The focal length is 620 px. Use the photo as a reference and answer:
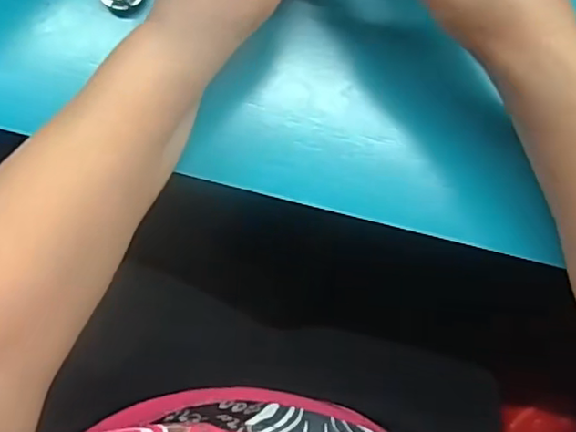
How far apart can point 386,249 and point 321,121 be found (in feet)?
0.861

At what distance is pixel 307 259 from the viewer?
58.0cm

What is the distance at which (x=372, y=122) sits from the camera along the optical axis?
0.334 meters

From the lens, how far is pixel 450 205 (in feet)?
1.083

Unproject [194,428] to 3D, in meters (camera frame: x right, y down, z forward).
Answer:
(-0.047, 0.107, 0.313)

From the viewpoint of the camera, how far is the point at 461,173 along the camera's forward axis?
0.330 meters

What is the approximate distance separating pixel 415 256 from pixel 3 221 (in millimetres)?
384

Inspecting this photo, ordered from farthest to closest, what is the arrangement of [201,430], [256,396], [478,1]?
1. [256,396]
2. [201,430]
3. [478,1]

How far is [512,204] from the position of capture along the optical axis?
32.1cm

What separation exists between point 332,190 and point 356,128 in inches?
1.40

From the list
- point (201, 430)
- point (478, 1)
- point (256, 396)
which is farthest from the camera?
point (256, 396)

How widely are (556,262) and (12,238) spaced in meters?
0.259

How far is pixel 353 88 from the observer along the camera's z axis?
0.336 m

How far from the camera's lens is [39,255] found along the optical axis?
26.8 cm

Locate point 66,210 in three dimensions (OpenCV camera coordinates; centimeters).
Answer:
(-9.8, -0.2, 27.0)

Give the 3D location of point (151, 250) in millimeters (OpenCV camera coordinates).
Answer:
(-122, 30, 549)

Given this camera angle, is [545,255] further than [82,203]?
Yes

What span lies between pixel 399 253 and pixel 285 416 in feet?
0.863

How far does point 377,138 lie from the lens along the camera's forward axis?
0.334m

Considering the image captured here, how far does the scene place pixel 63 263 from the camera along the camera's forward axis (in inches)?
10.90

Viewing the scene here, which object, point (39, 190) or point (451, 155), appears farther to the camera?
point (451, 155)

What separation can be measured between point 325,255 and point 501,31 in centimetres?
34.6
